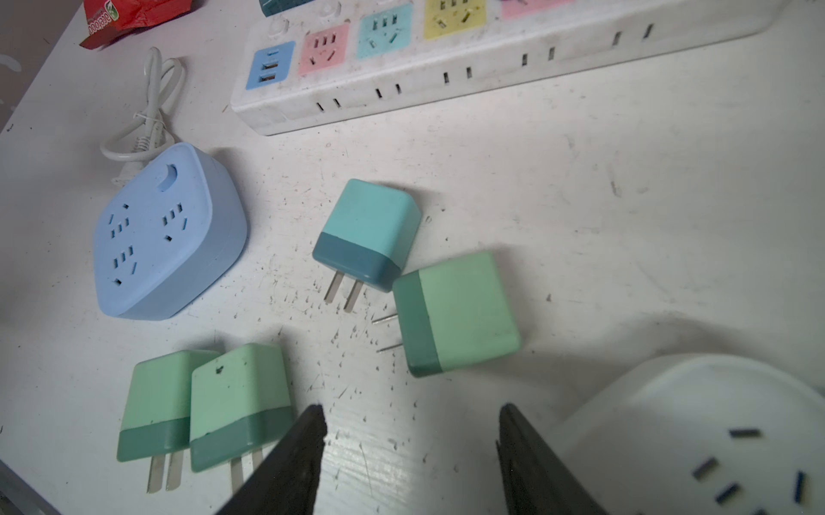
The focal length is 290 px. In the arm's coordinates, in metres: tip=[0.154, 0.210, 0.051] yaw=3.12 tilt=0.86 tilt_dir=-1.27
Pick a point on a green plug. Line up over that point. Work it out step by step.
Green plug: pixel (156, 413)
Spot straight below the gripper: (440, 401)
Offset right in the picture ≈ -0.140 m
Offset up in the picture ≈ -0.006 m
Picture right, in the arm's axes = (cos(yaw), sin(yaw)) = (cos(3.12), sin(3.12)) = (-1.000, 0.022)
Picture up, in the arm's axes = (-sin(yaw), cos(yaw)) = (-0.022, -1.000)
Move = offset right × picture right + offset up × picture up = -0.140 × (-1.000, 0.022) + (-0.006) × (-0.022, -1.000) = (0.140, 0.003) m
Goal = tip + move = (0.154, 0.210) + (0.140, 0.003) = (0.294, 0.213) m
Length of the move = √(0.140² + 0.003²) = 0.140 m
Already lined up (within 0.02 m)? 0.140 ≥ 0.02, so no
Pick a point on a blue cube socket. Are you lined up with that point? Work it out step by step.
Blue cube socket: pixel (365, 240)
Spot straight below the gripper: (440, 401)
Offset right in the picture ≈ -0.027 m
Offset up in the picture ≈ 0.067 m
Picture right, in the arm's axes = (cos(yaw), sin(yaw)) = (cos(3.12), sin(3.12)) = (-1.000, 0.022)
Picture up, in the arm's axes = (-sin(yaw), cos(yaw)) = (-0.022, -1.000)
Move = offset right × picture right + offset up × picture up = -0.027 × (-1.000, 0.022) + 0.067 × (-0.022, -1.000) = (0.026, -0.068) m
Goal = tip + move = (0.154, 0.210) + (0.026, -0.068) = (0.180, 0.142) m
Length of the move = √(0.026² + (-0.068)²) = 0.073 m
Lined up (within 0.02 m)? 0.073 ≥ 0.02, so no
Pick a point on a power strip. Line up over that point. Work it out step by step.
Power strip: pixel (333, 61)
Spot straight below the gripper: (440, 401)
Offset right in the picture ≈ -0.052 m
Offset up in the picture ≈ 0.181 m
Picture right, in the arm's axes = (cos(yaw), sin(yaw)) = (cos(3.12), sin(3.12)) = (-1.000, 0.022)
Picture up, in the arm's axes = (-sin(yaw), cos(yaw)) = (-0.022, -1.000)
Move = offset right × picture right + offset up × picture up = -0.052 × (-1.000, 0.022) + 0.181 × (-0.022, -1.000) = (0.048, -0.182) m
Goal = tip + move = (0.154, 0.210) + (0.048, -0.182) = (0.202, 0.028) m
Length of the move = √(0.048² + (-0.182)²) = 0.188 m
Already lined up (within 0.02 m)? 0.188 ≥ 0.02, so no
